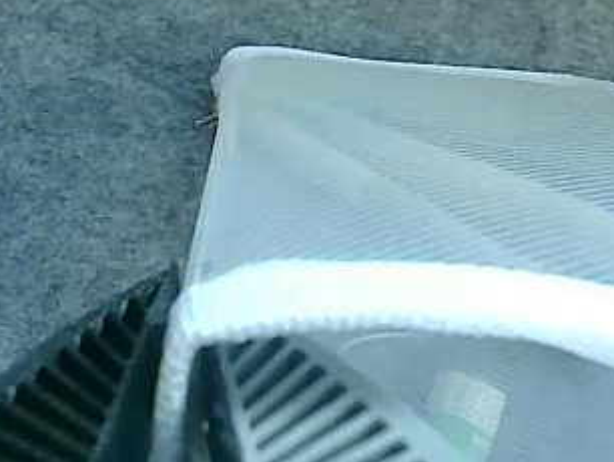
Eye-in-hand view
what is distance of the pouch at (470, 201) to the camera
26.9 centimetres.
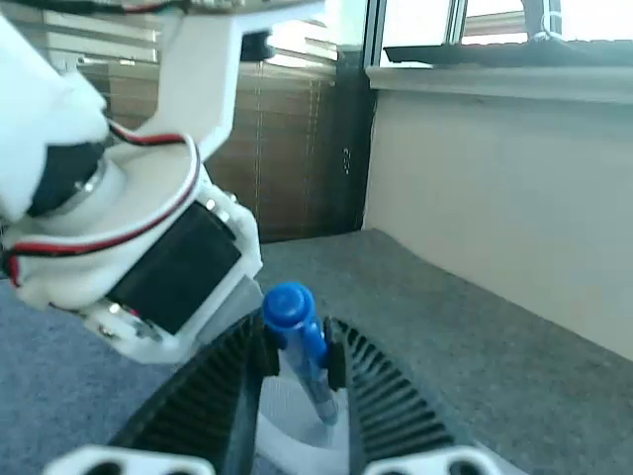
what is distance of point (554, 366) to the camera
41.5 centimetres.
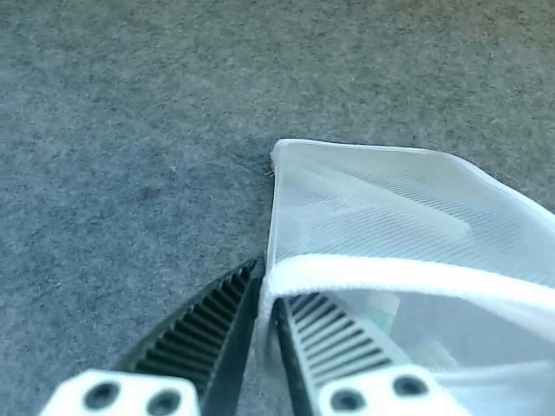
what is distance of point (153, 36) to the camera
34.3 centimetres.
